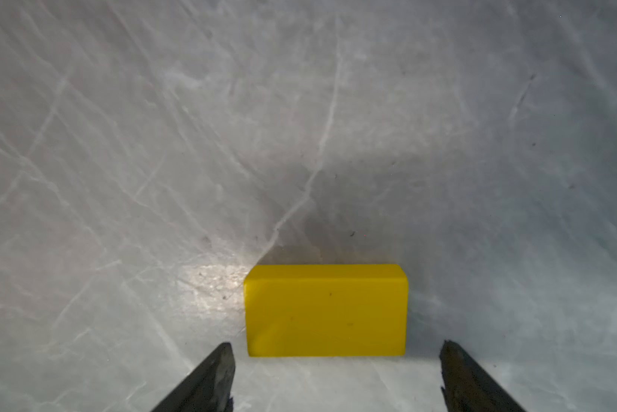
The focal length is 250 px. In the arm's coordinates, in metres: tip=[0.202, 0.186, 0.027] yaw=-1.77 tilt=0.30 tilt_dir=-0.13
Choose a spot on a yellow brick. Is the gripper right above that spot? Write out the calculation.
Yellow brick: at (317, 309)
Spot straight below the gripper: (335, 351)
Error right in the picture ≈ -0.007 m
Error up in the picture ≈ 0.017 m
Picture right, in the arm's axes = (cos(yaw), sin(yaw)) = (cos(-1.77), sin(-1.77)) = (-0.198, -0.980)
Picture up, in the arm's axes = (-sin(yaw), cos(yaw)) = (0.980, -0.198)
Move = error right × picture right + error up × picture up = -0.007 × (-0.198, -0.980) + 0.017 × (0.980, -0.198) = (0.018, 0.003) m
New position = tip + move = (0.202, 0.186) + (0.018, 0.003) = (0.220, 0.189) m
Distance to move = √(0.018² + 0.003²) = 0.018 m
Lined up (within 0.02 m)? 0.018 < 0.02, so yes
